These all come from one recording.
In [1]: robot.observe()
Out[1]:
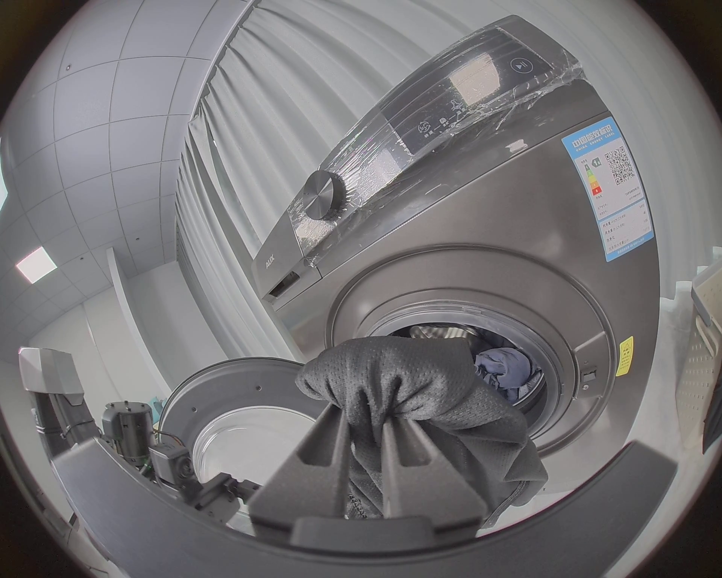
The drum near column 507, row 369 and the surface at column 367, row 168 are 18 inches apart.
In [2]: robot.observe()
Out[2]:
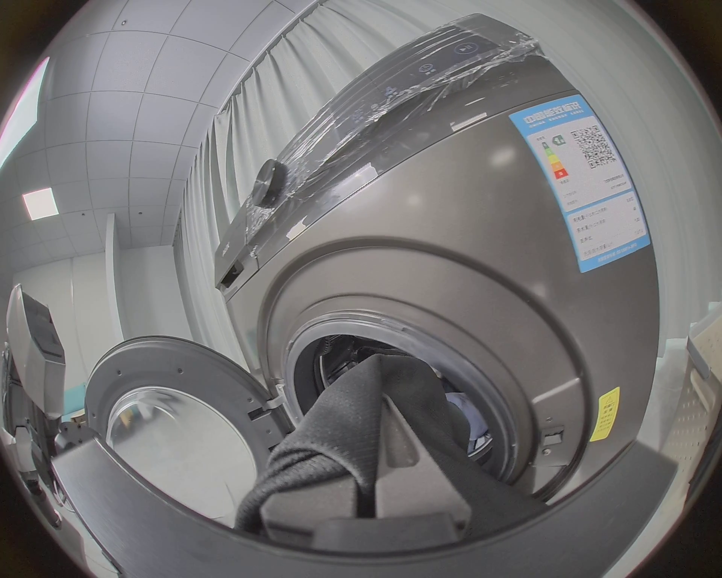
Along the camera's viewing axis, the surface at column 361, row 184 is 6 inches out.
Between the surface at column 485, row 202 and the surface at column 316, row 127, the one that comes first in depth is the surface at column 485, row 202.
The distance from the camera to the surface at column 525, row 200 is 4 inches.
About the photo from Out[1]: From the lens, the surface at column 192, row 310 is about 109 inches away.
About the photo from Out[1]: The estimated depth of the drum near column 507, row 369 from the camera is 13 inches.
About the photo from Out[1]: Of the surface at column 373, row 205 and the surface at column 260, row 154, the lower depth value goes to the surface at column 373, row 205.
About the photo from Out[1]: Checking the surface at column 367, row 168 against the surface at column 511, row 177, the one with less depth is the surface at column 511, row 177.
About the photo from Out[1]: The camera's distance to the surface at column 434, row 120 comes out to 5 inches.
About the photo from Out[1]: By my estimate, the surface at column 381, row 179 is 7 inches from the camera.
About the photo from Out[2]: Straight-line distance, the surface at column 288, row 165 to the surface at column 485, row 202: 8 inches.
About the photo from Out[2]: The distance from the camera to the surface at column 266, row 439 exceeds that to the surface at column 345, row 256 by 4 inches.
